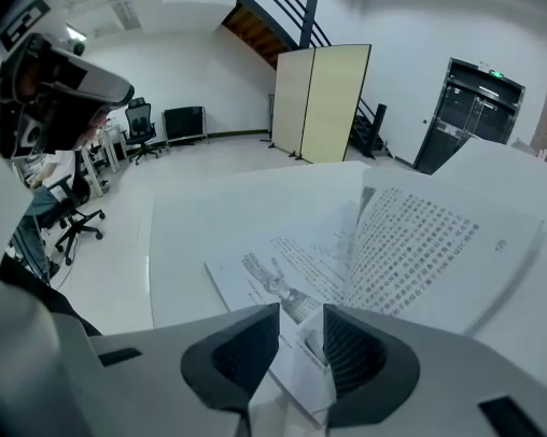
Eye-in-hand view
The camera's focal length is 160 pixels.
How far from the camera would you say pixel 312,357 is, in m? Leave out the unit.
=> 0.105
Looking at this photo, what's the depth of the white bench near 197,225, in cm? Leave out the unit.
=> 23.2
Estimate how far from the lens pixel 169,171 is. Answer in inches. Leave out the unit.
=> 90.7
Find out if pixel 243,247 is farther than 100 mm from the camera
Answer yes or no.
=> Yes.
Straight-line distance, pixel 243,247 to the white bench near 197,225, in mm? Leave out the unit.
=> 84
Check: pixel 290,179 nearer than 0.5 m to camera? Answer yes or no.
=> Yes.
